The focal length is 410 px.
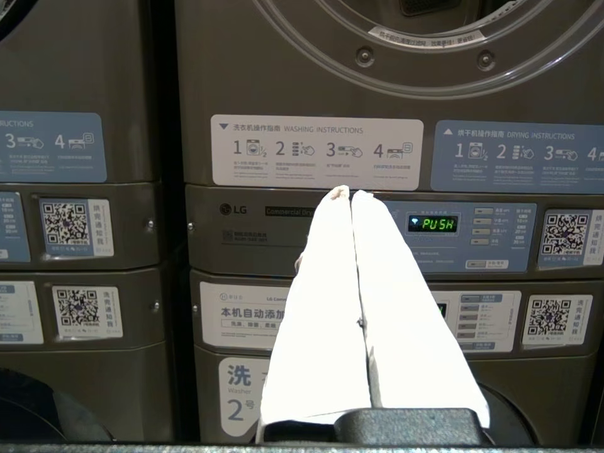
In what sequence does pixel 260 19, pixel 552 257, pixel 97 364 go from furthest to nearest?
pixel 97 364, pixel 552 257, pixel 260 19

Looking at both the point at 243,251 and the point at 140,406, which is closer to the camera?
the point at 243,251

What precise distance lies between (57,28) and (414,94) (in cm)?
47.3

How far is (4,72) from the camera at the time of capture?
0.551 m

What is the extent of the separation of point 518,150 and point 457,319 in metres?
0.260

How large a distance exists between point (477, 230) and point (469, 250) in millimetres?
32

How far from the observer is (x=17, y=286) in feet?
2.036

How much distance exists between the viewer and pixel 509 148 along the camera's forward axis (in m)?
0.556

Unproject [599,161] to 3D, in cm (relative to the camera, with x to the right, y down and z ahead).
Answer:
(42.0, -9.2, 56.6)

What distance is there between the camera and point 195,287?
63.4cm

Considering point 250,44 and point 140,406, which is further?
point 140,406

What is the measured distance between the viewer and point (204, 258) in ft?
2.016

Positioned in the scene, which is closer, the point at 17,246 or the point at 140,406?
the point at 17,246

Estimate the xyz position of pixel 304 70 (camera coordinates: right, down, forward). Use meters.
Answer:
(0.004, -0.203, 0.539)

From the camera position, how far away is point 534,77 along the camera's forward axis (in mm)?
537

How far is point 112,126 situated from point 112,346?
1.116 ft

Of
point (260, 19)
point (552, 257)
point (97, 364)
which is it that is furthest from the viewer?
point (97, 364)

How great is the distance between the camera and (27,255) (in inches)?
24.00

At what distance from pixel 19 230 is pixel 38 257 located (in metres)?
0.045

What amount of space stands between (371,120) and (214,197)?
242 mm

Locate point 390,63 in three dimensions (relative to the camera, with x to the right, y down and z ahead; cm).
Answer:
(12.0, -22.1, 55.4)

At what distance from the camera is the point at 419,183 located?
567 millimetres

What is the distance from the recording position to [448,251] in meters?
0.590
